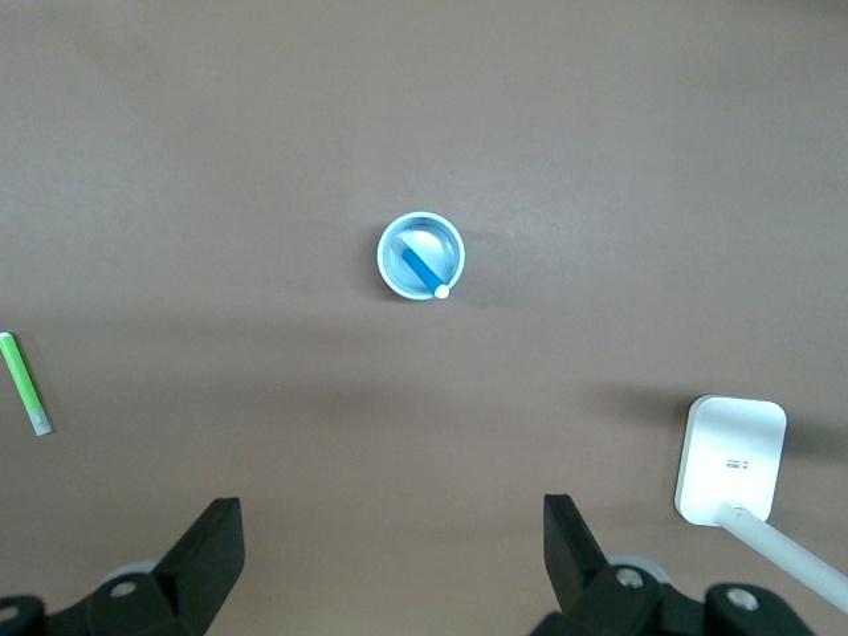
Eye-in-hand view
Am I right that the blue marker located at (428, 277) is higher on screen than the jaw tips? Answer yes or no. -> Yes.
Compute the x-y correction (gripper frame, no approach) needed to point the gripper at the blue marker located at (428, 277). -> 16 millimetres to the right, 61 millimetres up.
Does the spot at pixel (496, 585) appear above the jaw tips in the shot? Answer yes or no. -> No.
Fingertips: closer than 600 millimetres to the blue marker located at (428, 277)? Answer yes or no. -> Yes.
